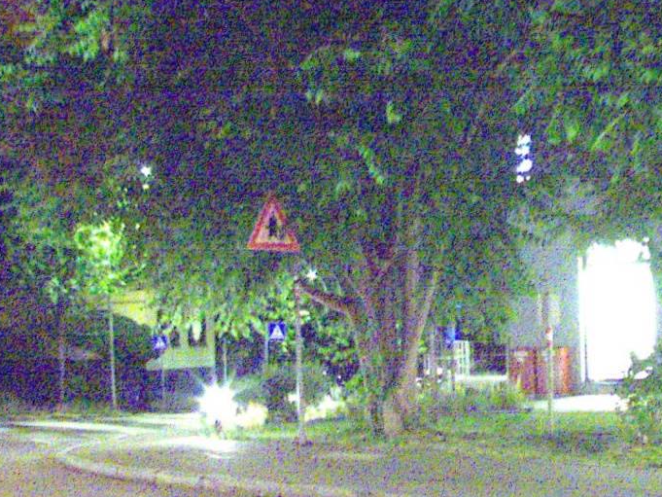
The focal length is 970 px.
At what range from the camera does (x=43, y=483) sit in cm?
1105

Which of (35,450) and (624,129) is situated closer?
(624,129)

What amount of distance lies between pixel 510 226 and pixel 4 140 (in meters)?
5.89

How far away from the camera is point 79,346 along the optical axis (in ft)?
125

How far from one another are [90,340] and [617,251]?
29.6 meters

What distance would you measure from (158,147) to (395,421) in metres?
4.62

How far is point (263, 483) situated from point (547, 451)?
11.7 feet

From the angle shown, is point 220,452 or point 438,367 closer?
point 220,452

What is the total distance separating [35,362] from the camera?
37.5m

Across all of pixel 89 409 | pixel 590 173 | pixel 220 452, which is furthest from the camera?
pixel 89 409

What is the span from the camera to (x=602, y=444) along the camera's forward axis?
11682 mm

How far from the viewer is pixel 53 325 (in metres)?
38.0

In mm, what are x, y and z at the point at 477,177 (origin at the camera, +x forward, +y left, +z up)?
(10614, -1584, 723)

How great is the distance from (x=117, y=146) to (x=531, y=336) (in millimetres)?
15468

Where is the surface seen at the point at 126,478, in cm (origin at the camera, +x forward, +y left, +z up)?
(1111, 239, -261)

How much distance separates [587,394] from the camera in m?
23.9

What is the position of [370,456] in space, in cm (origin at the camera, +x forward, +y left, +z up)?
(1114, -47, -236)

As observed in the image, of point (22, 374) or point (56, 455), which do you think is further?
point (22, 374)

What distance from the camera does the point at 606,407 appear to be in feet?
63.3

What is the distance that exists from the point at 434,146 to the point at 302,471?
142 inches

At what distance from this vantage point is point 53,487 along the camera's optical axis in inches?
414

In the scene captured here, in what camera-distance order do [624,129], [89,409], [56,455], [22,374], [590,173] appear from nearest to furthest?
1. [624,129]
2. [590,173]
3. [56,455]
4. [89,409]
5. [22,374]

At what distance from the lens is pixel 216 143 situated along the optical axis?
10.1 m
